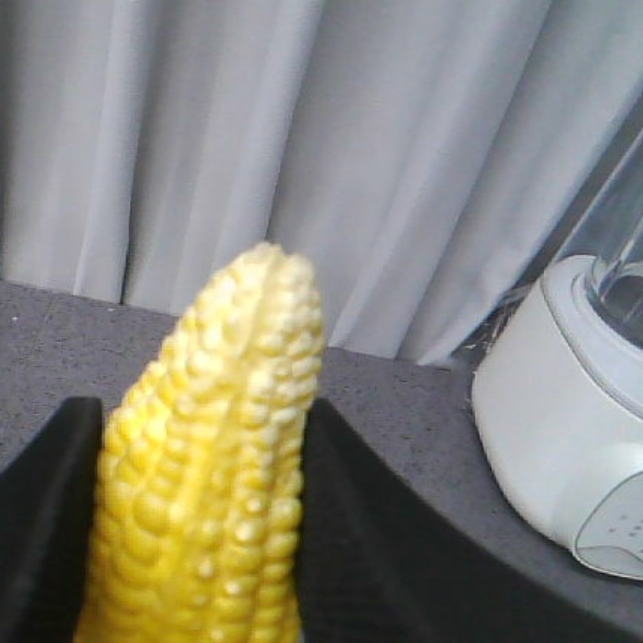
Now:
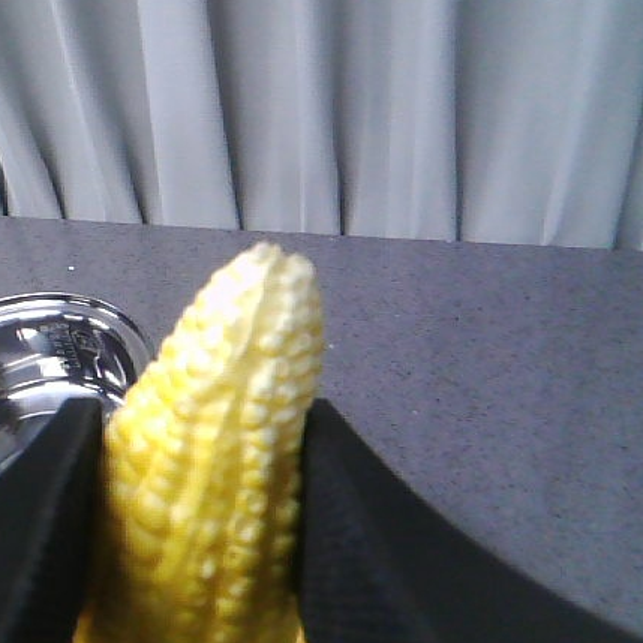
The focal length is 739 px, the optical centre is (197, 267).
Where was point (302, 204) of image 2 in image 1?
[77, 259]
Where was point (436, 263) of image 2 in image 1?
hidden
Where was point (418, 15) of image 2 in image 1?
[254, 81]
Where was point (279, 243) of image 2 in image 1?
[44, 304]
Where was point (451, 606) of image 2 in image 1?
on the gripper
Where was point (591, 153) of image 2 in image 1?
[395, 263]
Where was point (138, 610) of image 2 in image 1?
moved
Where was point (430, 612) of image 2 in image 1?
on the gripper
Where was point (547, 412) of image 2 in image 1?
hidden
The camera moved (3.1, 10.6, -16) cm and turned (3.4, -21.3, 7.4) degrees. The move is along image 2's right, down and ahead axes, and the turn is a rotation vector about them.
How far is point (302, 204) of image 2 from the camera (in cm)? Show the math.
In image 1: (77, 259)
Lens distortion: small
With the camera's turn undone = (77, 259) rotated by (-3.4, 21.3, -7.4) degrees = (357, 301)
Parallax in y = 301 − 204 = 97 px
Pixels from centre = 301 − 267 = 34 px
Depth = (focal length × move down − pixels from centre × move ahead) ÷ parallax = (739 × 10.6 − 34 × (-16)) ÷ 97 = (7833.4 − (-544)) ÷ 97 = 8377.4 ÷ 97 = 86.4 cm
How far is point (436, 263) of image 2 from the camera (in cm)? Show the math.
In image 1: hidden, so can't triangulate
Estimated depth ≈ 77.2 cm
